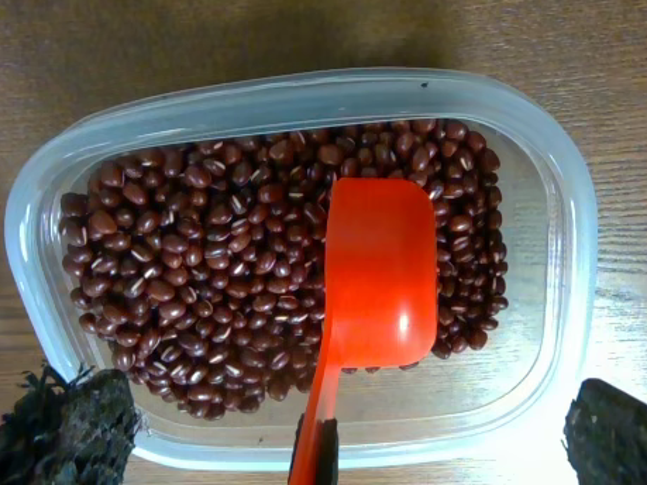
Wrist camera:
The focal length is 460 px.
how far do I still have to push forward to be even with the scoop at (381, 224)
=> 4.2 cm
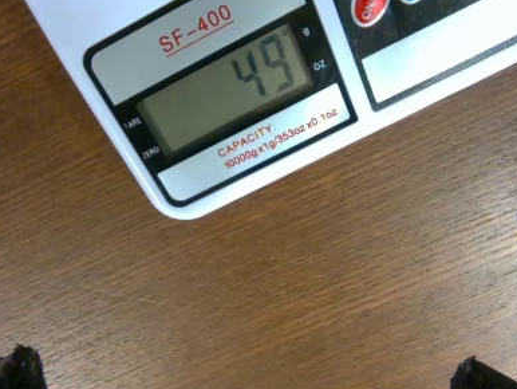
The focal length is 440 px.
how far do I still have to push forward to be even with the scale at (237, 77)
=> 6.9 cm
